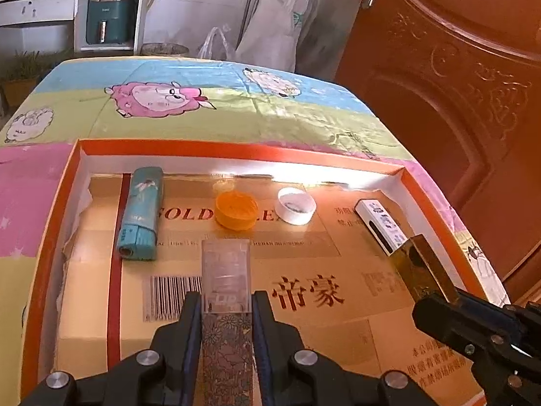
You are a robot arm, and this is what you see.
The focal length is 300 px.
open gripper how much for the teal lighter at (x=141, y=219)?
A) 12 millimetres B) 23 millimetres
B) 23 millimetres
Of the teal lighter at (x=141, y=219) and the white cap at (x=295, y=204), which has the smaller depth?
A) the white cap B) the teal lighter
B) the teal lighter
Camera distance of the orange-rimmed tray at (x=56, y=224)?
A) 150 millimetres B) 294 millimetres C) 412 millimetres D) 210 millimetres
A) 150 millimetres
Give the depth of the orange cap at (x=237, y=210) relative to the camera.
A) 347 millimetres B) 199 millimetres
B) 199 millimetres
Depth of the colourful sheep-print cloth at (x=153, y=97) from the viewer?
A) 555 millimetres B) 324 millimetres
B) 324 millimetres
